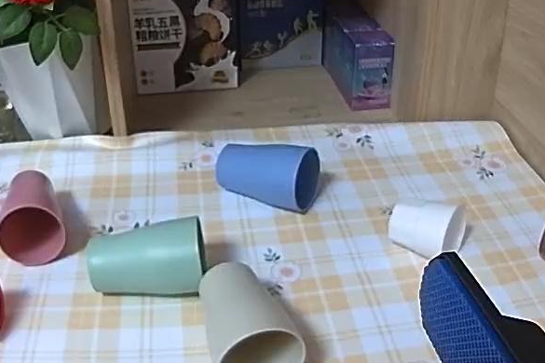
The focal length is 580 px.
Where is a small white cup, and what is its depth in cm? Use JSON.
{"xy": [432, 228], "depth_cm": 52.3}
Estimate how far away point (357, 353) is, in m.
0.454
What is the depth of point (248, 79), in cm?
101.6
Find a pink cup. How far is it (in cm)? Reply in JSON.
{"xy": [34, 236], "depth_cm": 60.2}
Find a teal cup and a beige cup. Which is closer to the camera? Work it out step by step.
Teal cup: pixel (157, 262), depth ≈ 50.2 cm
Beige cup: pixel (266, 362), depth ≈ 43.9 cm
Compare the depths: 43.9 < 50.2
Closer: beige cup
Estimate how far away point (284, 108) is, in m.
0.915
